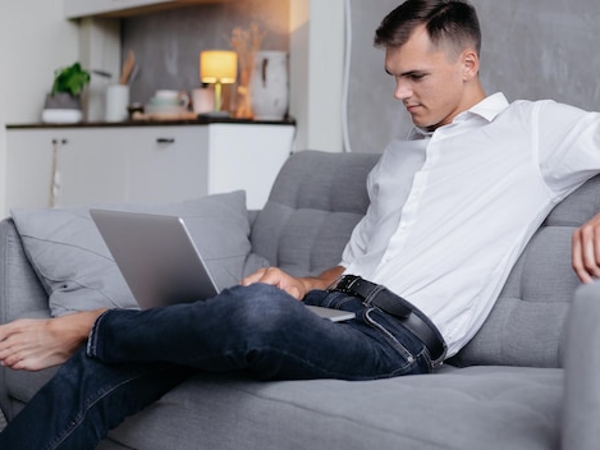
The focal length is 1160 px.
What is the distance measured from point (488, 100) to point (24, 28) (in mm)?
4132

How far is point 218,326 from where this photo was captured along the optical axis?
1.86 metres

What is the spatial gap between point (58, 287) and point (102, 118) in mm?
3459

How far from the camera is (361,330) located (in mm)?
2115

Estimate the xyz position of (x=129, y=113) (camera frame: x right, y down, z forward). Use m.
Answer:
(-0.82, -0.54, 5.60)

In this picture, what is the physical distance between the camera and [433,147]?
2431 mm

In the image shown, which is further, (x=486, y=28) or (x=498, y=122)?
(x=486, y=28)

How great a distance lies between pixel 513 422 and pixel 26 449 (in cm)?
88

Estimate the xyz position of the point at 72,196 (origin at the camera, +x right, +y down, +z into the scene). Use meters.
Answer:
(-1.08, -0.14, 5.47)

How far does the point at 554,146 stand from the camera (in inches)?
88.6

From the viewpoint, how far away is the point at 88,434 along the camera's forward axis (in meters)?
2.03

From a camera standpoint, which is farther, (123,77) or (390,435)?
(123,77)

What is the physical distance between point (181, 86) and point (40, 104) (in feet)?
2.90

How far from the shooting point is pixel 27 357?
2.21 metres

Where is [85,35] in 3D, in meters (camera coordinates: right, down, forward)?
(-1.14, -1.01, 6.13)

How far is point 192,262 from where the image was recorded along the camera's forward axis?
6.69ft

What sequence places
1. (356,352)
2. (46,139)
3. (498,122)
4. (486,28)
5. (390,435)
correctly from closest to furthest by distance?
(390,435)
(356,352)
(498,122)
(486,28)
(46,139)

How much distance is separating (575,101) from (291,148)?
141 cm

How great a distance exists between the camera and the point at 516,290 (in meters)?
2.34

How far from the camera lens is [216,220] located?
9.76 feet

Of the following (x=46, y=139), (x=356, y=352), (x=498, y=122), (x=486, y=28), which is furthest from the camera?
(x=46, y=139)

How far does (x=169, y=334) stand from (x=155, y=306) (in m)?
0.36

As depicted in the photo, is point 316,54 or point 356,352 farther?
point 316,54
